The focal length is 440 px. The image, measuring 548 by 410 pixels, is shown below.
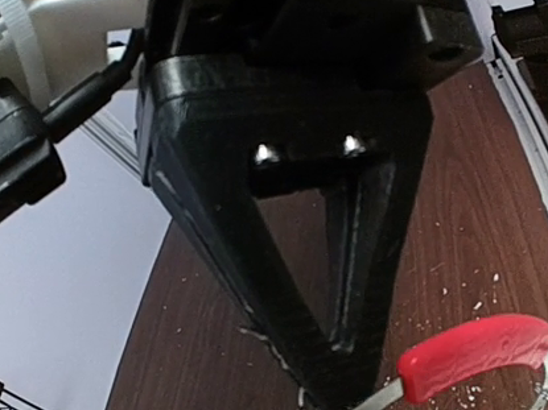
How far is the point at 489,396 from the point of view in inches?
12.00

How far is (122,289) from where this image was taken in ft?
2.631

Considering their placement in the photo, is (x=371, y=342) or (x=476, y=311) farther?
(x=476, y=311)

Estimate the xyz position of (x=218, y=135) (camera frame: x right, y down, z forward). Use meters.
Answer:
(-0.011, -0.014, 0.086)

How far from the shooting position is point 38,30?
8.3 centimetres

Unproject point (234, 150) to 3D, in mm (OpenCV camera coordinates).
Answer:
(-8, -11, 87)

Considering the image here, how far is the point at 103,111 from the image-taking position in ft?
2.844

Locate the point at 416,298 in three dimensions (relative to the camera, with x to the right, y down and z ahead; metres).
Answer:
(0.142, 0.092, 0.420)

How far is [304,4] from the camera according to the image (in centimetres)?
7.3

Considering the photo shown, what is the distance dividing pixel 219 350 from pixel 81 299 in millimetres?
315

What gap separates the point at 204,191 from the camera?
3.38 inches

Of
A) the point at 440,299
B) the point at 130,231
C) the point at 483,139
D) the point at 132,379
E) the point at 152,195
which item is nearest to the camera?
the point at 440,299

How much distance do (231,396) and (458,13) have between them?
49.9cm

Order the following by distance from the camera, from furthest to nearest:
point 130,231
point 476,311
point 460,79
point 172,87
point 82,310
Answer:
1. point 130,231
2. point 82,310
3. point 460,79
4. point 476,311
5. point 172,87

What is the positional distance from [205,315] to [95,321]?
236 mm

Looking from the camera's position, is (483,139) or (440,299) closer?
(440,299)

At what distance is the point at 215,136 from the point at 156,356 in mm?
647

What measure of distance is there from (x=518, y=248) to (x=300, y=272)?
0.277 meters

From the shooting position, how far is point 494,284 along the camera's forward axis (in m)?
0.371

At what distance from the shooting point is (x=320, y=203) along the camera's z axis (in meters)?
0.633

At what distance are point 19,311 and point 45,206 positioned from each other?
0.671ft

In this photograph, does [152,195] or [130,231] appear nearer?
[130,231]

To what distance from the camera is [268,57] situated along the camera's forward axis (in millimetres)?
88
